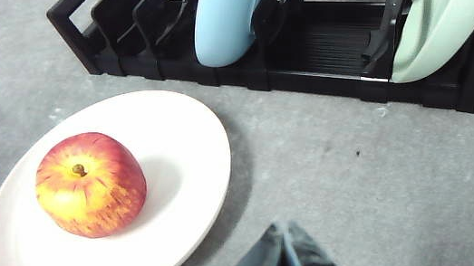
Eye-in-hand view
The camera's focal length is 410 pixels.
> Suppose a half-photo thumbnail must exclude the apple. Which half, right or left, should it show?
Right
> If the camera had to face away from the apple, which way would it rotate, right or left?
Right
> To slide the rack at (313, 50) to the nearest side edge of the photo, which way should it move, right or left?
Right
